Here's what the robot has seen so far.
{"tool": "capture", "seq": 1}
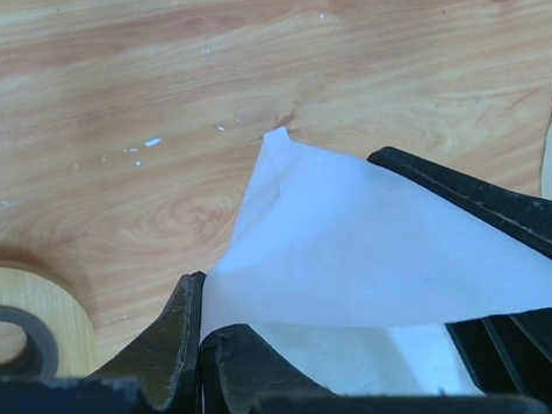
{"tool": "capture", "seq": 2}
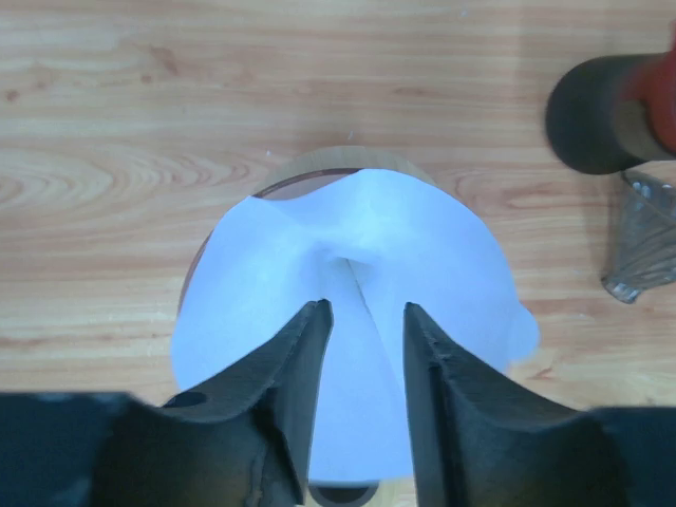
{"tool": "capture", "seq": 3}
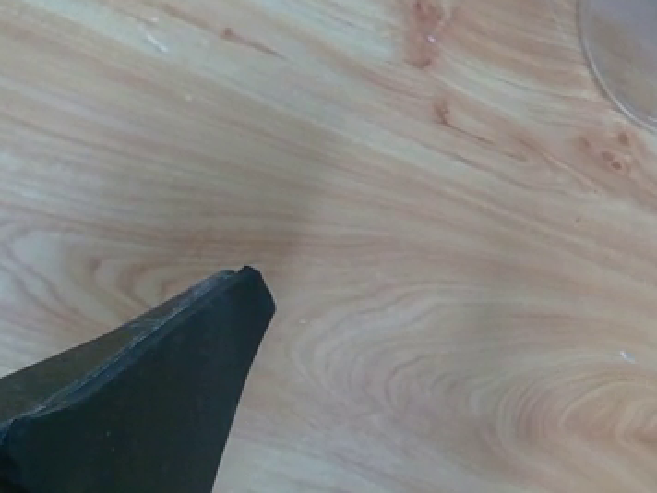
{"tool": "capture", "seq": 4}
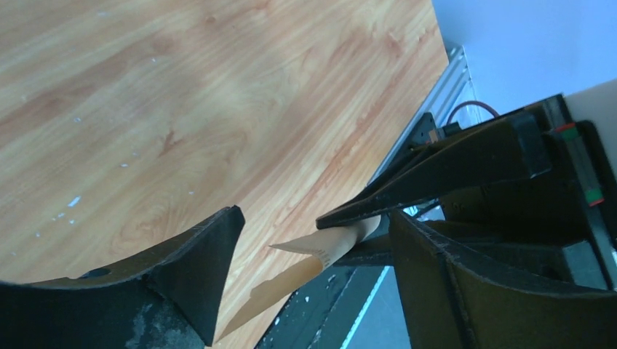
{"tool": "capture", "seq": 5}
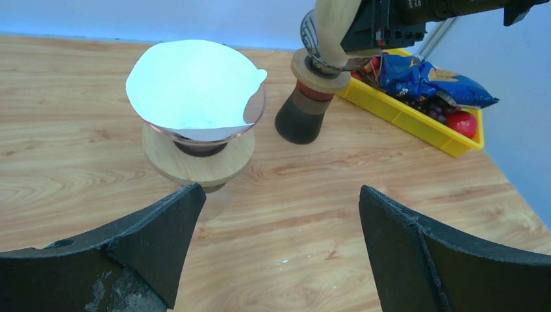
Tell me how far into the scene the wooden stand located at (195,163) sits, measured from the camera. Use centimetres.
28.4 centimeters
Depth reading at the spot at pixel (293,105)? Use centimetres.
48.6 centimeters
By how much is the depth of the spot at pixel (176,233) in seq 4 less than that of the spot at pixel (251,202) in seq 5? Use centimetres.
18.4 centimeters
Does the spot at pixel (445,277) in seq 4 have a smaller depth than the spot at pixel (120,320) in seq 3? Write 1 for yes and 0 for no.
1
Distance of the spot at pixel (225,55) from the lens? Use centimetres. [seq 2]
34.3 centimeters
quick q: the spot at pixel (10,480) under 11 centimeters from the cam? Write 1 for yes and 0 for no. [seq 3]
1
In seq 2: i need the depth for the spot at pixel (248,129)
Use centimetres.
35.2 centimeters
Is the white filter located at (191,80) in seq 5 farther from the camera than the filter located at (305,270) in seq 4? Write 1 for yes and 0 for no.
1
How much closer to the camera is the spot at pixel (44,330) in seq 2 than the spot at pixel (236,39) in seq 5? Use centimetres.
29.7 centimeters
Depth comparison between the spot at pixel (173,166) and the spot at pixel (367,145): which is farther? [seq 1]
the spot at pixel (367,145)
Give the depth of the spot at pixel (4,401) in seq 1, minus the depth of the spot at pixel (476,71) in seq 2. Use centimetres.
-31.9 centimeters
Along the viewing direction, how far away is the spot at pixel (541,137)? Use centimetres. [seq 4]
11.0 centimeters
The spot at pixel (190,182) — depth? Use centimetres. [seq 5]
27.4 centimeters
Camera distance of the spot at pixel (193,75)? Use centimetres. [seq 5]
24.0 centimeters
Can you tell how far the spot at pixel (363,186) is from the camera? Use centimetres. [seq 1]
14.1 centimeters
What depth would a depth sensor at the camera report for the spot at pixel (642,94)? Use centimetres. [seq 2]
25.4 centimeters
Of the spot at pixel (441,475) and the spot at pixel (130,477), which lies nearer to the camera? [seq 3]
the spot at pixel (130,477)
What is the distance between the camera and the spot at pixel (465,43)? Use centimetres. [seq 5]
77.3 centimeters
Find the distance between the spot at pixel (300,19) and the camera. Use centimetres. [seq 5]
68.1 centimeters
